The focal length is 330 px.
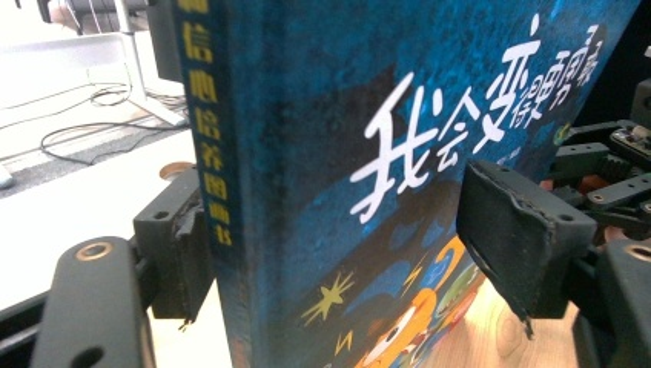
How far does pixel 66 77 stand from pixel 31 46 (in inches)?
21.04

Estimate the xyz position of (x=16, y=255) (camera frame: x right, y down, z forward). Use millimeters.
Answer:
(-289, 66, 309)

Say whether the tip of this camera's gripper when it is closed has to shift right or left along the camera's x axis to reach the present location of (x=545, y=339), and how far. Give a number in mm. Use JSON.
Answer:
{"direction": "right", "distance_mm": 187}

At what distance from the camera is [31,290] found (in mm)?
283

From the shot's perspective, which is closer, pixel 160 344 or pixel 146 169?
pixel 160 344

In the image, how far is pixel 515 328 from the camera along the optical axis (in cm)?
30.4

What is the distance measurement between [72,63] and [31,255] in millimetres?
1685

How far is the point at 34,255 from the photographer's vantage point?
0.311 m

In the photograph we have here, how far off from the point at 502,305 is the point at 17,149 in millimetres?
1925

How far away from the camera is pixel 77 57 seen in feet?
5.166

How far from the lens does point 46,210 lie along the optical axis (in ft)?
1.175

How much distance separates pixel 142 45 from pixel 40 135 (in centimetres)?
84.5

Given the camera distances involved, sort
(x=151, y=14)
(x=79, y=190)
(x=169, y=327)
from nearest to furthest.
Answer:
(x=169, y=327) < (x=79, y=190) < (x=151, y=14)

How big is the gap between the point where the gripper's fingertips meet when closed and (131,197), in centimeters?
36.7

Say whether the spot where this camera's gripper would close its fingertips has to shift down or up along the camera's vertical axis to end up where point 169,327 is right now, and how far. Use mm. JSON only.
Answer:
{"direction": "down", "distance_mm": 116}

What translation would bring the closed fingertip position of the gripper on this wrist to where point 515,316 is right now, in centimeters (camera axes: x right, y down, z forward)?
(17.1, 12.4, 20.4)

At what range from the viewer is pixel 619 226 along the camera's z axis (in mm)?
194

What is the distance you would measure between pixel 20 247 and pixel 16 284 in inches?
1.85

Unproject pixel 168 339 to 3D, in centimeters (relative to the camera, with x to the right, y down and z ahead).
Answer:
(-12.5, 12.3, 26.3)

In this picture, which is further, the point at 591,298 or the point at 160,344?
the point at 160,344

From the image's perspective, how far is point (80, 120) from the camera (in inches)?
67.49

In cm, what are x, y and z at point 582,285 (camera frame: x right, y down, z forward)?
(5.5, 2.2, 7.1)

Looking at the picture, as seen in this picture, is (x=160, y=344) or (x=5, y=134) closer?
(x=160, y=344)

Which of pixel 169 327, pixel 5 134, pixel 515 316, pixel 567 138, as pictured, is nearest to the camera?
pixel 567 138

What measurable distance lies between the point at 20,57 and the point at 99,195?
1.545 meters

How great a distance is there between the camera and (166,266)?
77mm

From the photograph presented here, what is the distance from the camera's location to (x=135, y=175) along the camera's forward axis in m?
0.423
